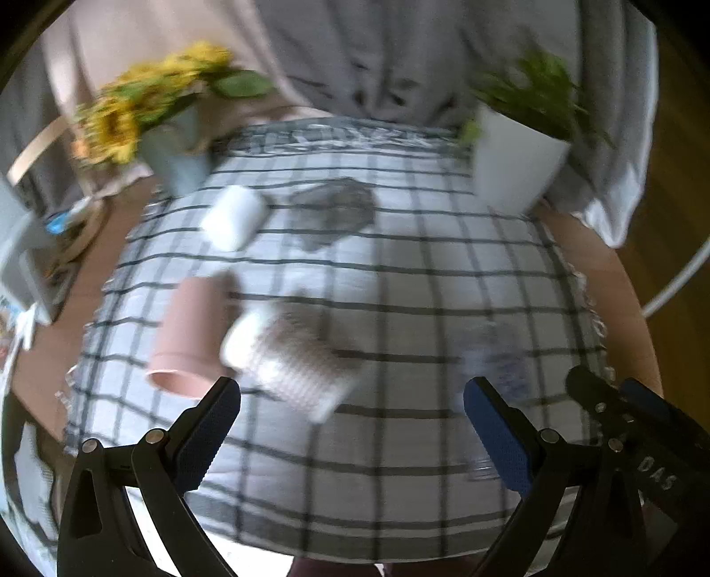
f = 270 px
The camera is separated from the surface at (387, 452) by 20.5cm.
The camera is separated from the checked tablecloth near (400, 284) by 29.2cm.
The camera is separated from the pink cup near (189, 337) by 19.8cm.
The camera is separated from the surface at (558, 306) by 27.1cm.
